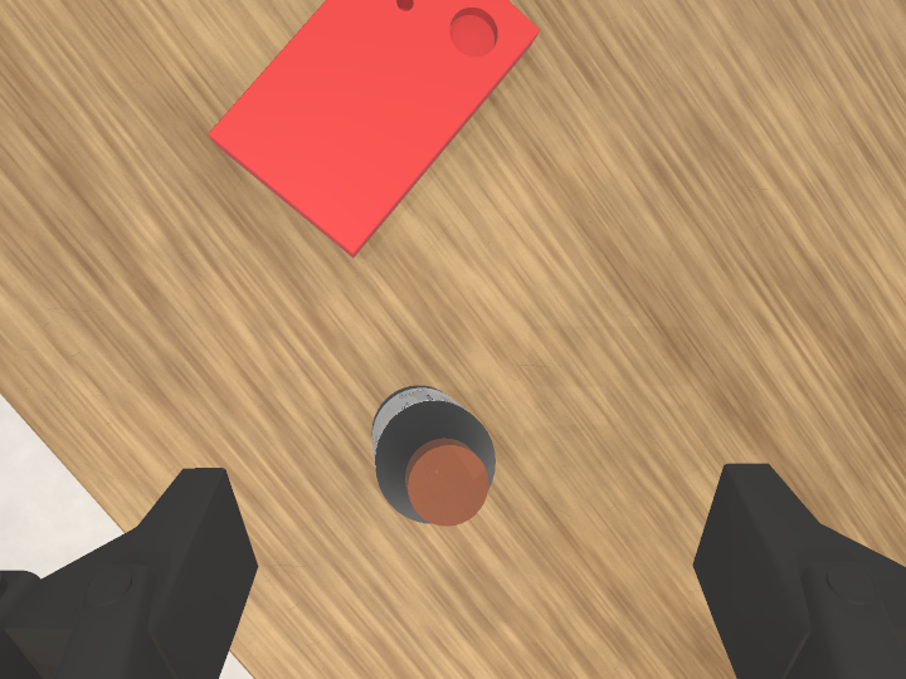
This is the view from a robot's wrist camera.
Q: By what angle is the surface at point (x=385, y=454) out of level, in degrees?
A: 61°
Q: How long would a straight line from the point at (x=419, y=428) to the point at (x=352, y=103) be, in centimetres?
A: 17.1 centimetres
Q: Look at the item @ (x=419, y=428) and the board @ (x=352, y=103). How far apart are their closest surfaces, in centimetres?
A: 7.6 centimetres
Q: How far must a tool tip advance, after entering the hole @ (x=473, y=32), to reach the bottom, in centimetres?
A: 0.8 centimetres
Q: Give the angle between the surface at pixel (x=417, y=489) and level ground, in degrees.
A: 0°
